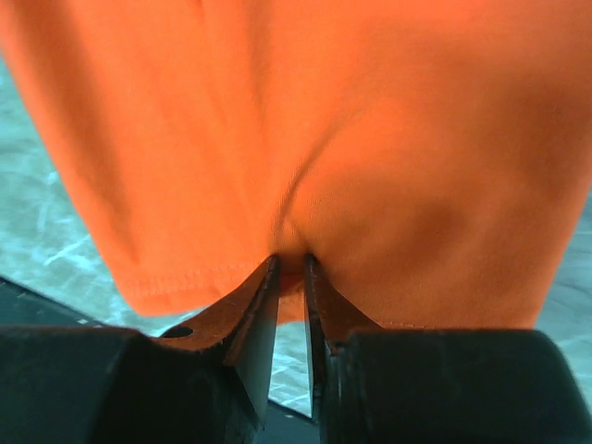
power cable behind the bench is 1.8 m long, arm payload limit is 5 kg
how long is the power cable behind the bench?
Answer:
The power cable behind the bench is 1.8 m long.
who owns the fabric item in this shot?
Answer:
The photo doesn't show who owns it, so I can't tell.
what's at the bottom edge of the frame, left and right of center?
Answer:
Dark gripper fingers
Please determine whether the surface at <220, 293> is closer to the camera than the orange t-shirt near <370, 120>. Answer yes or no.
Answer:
No
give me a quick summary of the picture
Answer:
A dark two-finger gripper is at a piece of orange cloth with a stitched hem, lying on a mottled grey-green surface.
